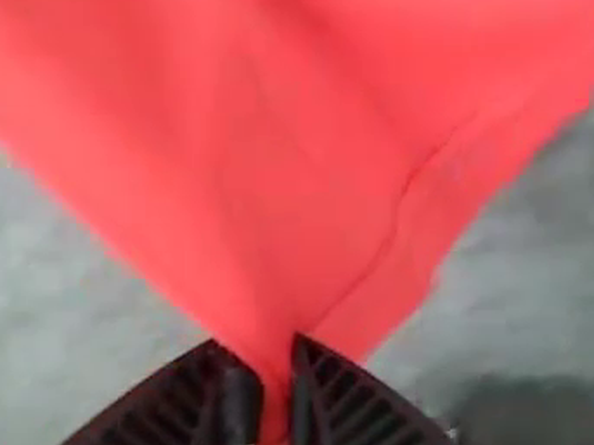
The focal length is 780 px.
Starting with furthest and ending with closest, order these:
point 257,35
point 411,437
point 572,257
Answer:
point 572,257
point 257,35
point 411,437

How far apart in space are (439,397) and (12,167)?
0.471 feet

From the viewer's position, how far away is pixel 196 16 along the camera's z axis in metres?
0.17

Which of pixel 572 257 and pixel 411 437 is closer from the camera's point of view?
pixel 411 437

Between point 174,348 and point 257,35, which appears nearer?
point 257,35

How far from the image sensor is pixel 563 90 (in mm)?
194

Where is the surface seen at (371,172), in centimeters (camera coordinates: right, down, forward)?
(1.8, -1.2, 18.9)

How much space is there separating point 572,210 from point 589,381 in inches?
2.32

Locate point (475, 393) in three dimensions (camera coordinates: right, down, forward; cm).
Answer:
(5.6, 5.4, 24.4)

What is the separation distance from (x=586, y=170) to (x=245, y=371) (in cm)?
13.5

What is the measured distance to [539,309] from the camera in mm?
233

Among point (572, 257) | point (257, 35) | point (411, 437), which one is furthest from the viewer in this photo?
point (572, 257)

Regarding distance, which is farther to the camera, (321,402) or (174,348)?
(174,348)

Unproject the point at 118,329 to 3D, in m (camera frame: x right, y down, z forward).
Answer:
(-0.053, 0.032, 0.235)

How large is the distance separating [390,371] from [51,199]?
113 mm

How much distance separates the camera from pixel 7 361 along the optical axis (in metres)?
0.24

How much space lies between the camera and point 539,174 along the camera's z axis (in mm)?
218

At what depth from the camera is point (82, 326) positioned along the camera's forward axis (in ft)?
0.77

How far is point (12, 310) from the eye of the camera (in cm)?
23.2

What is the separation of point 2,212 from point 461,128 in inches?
5.01

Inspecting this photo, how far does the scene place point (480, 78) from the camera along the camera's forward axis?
0.19 metres

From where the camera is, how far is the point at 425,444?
4.01 inches

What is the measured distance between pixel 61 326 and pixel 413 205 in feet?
0.37
